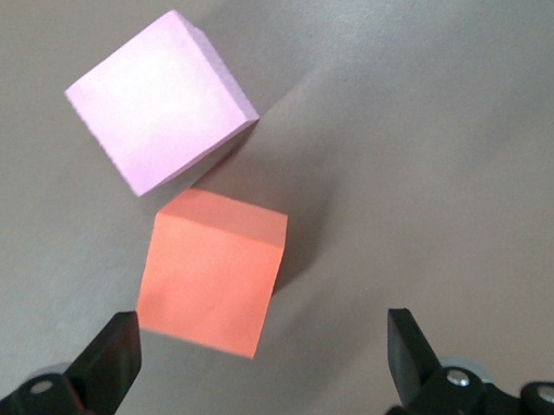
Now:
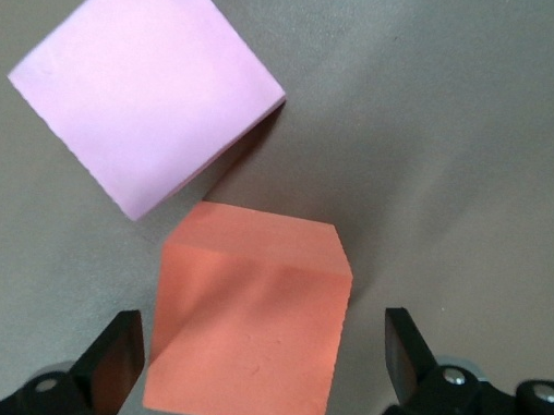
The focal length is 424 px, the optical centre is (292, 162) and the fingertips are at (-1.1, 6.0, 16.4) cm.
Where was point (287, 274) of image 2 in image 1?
[240, 244]
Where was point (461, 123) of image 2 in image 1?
[392, 145]
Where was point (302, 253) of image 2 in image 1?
[255, 231]
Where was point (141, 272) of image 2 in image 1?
[140, 236]
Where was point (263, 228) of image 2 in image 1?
[231, 211]
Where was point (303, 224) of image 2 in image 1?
[263, 212]
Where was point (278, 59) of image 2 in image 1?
[256, 88]
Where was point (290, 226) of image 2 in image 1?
[253, 212]
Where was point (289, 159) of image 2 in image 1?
[258, 163]
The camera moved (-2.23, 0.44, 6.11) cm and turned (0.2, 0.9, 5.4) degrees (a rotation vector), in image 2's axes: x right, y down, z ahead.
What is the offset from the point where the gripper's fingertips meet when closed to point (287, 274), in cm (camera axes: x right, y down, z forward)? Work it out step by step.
Match in image 1: (240, 244)
Lens distortion: small
Corrected for the turn = (240, 244) rotated by (-0.2, -0.9, -5.4) degrees = (241, 251)
Disparity in x = 241 - 287 = -46 px
Pixels from centre = 241 - 292 = -51 px
Depth = (focal length × move right - pixels from centre × move ahead) / disparity = (424 × (-2.23) - (-51) × 6.11) / (-46) = (-945.52 - (-311.61)) / (-46) = -633.91 / (-46) = 13.8 cm
Right of the camera = (x - centre x) × depth / focal length = (287 - 292) × 13.8 / 424 = -0.2 cm
Down from the camera = (y - centre y) × depth / focal length = (274 - 162) × 13.8 / 424 = 3.6 cm
Offset = (right, down, depth) - fingertips = (-0.2, 3.6, 13.8) - (-1.1, 6.0, 16.4) = (0.9, -2.4, -2.6) cm
Between the fingers? no
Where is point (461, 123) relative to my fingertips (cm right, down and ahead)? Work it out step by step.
Match in image 1: (392, 145)
Lens distortion: small
Corrected for the turn = (392, 145) rotated by (-0.2, -0.9, -5.4) degrees = (383, 138)
Disparity in x = 383 - 461 = -78 px
Pixels from centre = 383 - 292 = 91 px
Depth = (focal length × move right - pixels from centre × move ahead) / disparity = (424 × (-2.23) - 91 × 6.11) / (-78) = (-945.52 - 556.01) / (-78) = -1501.53 / (-78) = 19.3 cm
Right of the camera = (x - centre x) × depth / focal length = (461 - 292) × 19.3 / 424 = 7.7 cm
Down from the camera = (y - centre y) × depth / focal length = (123 - 162) × 19.3 / 424 = -1.8 cm
Offset = (right, down, depth) - fingertips = (7.7, -1.8, 19.3) - (-1.1, 6.0, 16.4) = (8.8, -7.8, 2.9) cm
Between the fingers? no
